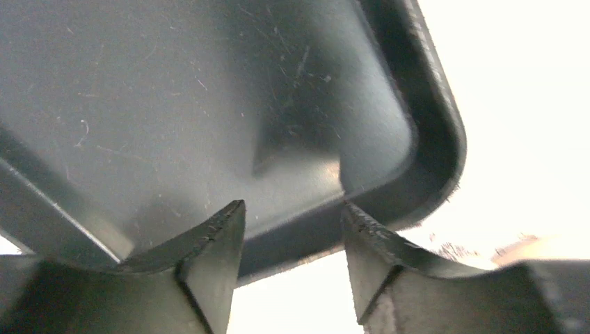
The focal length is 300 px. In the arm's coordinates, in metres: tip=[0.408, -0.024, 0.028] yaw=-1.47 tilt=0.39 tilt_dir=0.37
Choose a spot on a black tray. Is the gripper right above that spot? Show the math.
Black tray: pixel (185, 106)
Where the gripper would land: (295, 191)
Offset right in the picture ≈ -0.053 m
Offset up in the picture ≈ 0.046 m
Picture right, in the arm's axes = (cos(yaw), sin(yaw)) = (cos(-1.47), sin(-1.47)) = (0.101, -0.995)
Picture up, in the arm's axes = (-sin(yaw), cos(yaw)) = (0.995, 0.101)
Move = offset right × picture right + offset up × picture up = -0.053 × (0.101, -0.995) + 0.046 × (0.995, 0.101) = (0.040, 0.057) m
Target = tip + move = (0.408, -0.024) + (0.040, 0.057) = (0.448, 0.033) m
Distance to move = √(0.040² + 0.057²) = 0.070 m
Lined up (within 0.02 m)? 0.070 ≥ 0.02, so no
